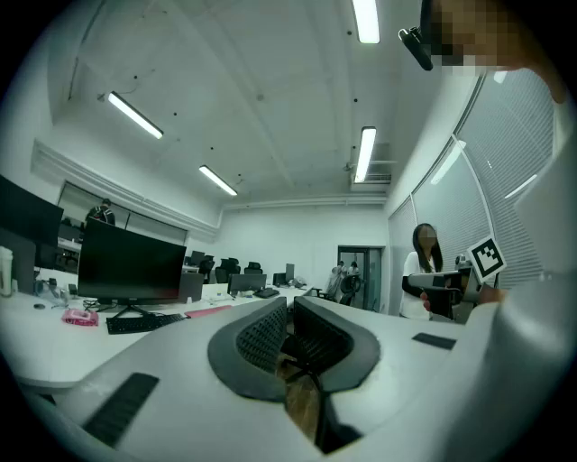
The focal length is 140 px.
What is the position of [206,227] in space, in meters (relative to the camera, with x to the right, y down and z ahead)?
(-2.661, -0.065, 4.036)

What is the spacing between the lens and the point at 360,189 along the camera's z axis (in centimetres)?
305.1

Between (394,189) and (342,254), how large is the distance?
1.998 metres

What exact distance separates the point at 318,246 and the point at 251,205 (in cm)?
233.0

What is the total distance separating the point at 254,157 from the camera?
9.614 feet

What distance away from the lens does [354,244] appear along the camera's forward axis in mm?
3170

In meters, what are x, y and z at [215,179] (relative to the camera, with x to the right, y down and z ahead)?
(-1.640, -1.145, 2.749)

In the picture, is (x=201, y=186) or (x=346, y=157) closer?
(x=346, y=157)

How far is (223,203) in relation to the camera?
4.821 meters

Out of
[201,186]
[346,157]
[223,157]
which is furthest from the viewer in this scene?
[201,186]

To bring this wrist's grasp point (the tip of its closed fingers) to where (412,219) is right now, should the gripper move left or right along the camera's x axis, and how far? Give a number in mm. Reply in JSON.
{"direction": "right", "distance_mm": 2005}

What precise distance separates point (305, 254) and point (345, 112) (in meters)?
3.103

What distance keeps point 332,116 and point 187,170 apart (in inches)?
151.41

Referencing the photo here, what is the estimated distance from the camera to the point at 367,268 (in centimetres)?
313.6

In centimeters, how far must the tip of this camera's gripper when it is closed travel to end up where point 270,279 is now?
368.7

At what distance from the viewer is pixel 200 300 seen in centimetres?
101.0

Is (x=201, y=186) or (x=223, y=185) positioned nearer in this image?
(x=223, y=185)

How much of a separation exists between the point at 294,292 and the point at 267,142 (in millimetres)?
2761

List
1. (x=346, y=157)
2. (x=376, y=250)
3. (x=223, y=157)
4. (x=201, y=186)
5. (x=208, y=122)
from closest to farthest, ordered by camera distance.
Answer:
(x=208, y=122) → (x=346, y=157) → (x=223, y=157) → (x=376, y=250) → (x=201, y=186)

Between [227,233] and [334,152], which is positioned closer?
[334,152]

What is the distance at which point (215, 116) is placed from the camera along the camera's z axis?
1.870m

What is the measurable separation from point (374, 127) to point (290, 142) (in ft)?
5.510

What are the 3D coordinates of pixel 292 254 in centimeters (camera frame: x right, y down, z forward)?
(10.0, 64.2, 356.5)

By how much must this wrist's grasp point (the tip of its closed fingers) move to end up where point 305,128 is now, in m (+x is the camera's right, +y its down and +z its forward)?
(0.300, -1.959, 2.092)

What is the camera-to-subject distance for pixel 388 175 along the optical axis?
2454 millimetres

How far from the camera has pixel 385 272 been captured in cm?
278.9

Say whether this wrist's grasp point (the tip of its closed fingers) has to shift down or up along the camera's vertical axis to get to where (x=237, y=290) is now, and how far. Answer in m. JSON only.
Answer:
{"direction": "down", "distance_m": 0.655}
